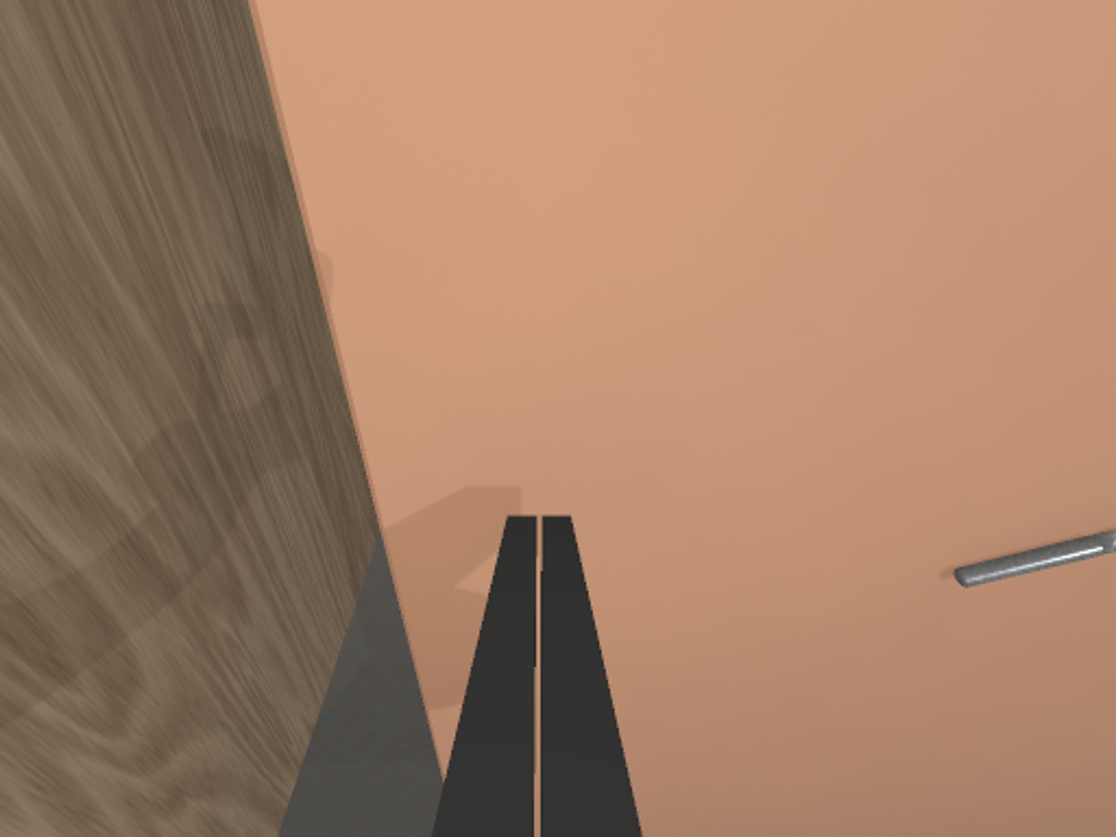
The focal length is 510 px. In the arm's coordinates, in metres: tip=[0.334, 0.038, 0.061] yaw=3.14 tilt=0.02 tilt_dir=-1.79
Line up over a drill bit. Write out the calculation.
Drill bit: at (1036, 559)
Spot straight below the gripper: (539, 480)
Offset right in the picture ≈ 0.145 m
Offset up in the picture ≈ -0.028 m
Picture right, in the arm's axes = (cos(yaw), sin(yaw)) = (cos(3.14), sin(3.14)) = (-1.000, 0.002)
Picture up, in the arm's axes = (-sin(yaw), cos(yaw)) = (-0.002, -1.000)
Move = offset right * picture right + offset up * picture up = 0.145 * (-1.000, 0.002) + (-0.028) * (-0.002, -1.000) = (-0.145, 0.028) m
New position = tip + move = (0.334, 0.038) + (-0.145, 0.028) = (0.189, 0.066) m
Distance to move = sqrt((-0.145)^2 + 0.028^2) = 0.148 m
Lined up already (within 0.02 m)? 0.148 >= 0.02, so no
